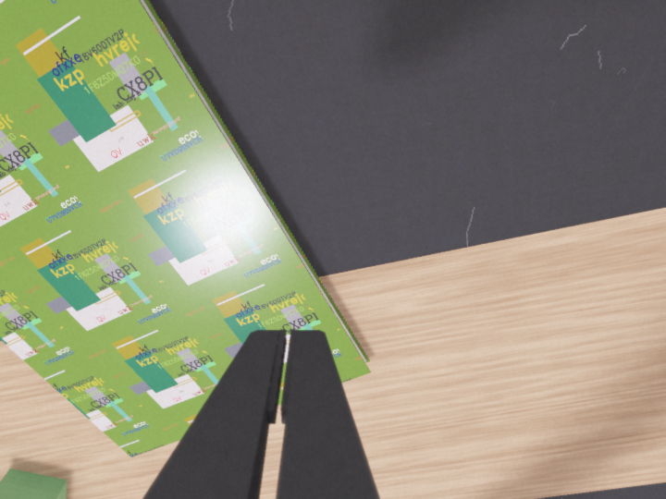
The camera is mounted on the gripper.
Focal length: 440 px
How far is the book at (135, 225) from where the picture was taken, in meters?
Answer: 0.192 meters.
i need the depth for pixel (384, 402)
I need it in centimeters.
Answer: 25.6 centimeters.
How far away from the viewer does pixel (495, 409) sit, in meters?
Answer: 0.258 meters.
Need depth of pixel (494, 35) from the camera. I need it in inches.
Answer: 6.4 inches.
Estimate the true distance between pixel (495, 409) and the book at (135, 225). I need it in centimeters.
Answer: 22.0 centimeters.
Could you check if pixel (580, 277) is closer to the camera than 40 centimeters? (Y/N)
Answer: Y.
